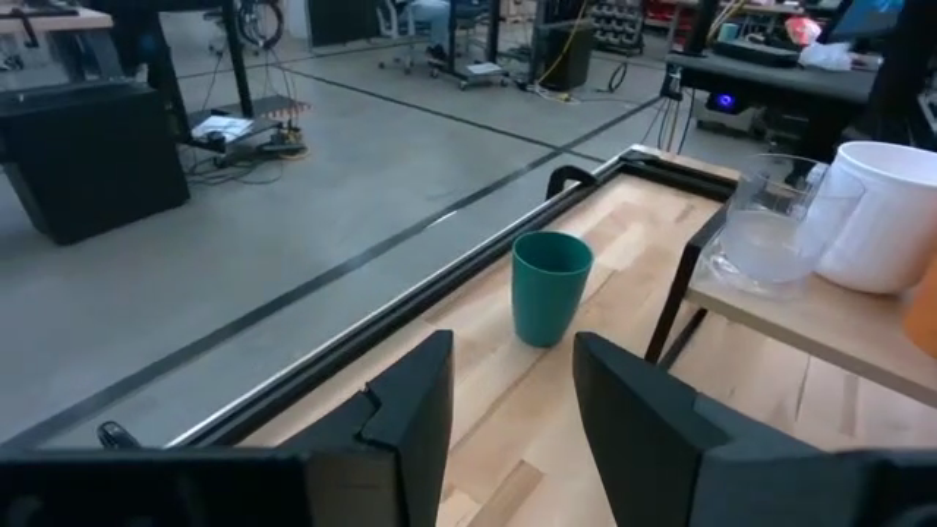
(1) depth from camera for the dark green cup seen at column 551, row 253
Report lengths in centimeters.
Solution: Estimated at 48.9 centimeters.
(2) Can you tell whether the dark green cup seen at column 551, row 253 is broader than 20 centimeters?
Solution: No.
